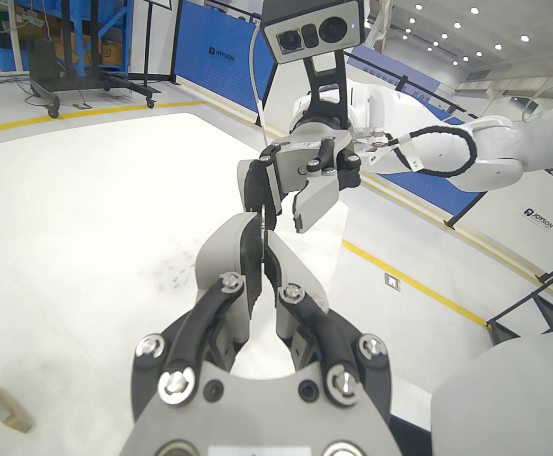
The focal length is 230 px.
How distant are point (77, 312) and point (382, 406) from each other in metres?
0.28

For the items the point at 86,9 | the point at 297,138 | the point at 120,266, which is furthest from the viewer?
the point at 86,9

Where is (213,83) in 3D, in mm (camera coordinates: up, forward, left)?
(2187, 3379, 959)

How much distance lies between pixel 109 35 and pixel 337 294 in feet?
12.05

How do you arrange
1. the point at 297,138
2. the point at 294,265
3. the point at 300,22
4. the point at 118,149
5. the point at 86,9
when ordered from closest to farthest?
1. the point at 294,265
2. the point at 300,22
3. the point at 297,138
4. the point at 118,149
5. the point at 86,9

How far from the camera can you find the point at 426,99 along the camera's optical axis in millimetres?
2674

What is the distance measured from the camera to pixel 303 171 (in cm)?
20.2

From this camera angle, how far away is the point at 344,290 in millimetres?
1419

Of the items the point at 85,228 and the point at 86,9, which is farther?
the point at 86,9

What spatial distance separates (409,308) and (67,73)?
351.2 cm

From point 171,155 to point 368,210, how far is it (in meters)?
2.29

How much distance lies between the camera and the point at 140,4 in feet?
8.23

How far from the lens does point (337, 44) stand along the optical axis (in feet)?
0.50

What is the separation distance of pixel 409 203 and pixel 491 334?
1.81 meters

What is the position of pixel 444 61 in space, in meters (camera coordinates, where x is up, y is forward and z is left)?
(3.583, 4.780, -3.618)

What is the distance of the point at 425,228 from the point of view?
2.78 metres

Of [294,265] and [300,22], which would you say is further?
[300,22]

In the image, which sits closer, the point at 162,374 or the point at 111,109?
the point at 162,374

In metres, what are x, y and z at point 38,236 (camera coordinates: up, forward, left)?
(-0.010, 0.244, 0.288)

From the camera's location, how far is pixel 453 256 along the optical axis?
2494mm

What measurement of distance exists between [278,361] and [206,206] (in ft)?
0.93

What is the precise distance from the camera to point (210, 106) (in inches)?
130.91

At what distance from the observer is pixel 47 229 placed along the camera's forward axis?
255 millimetres
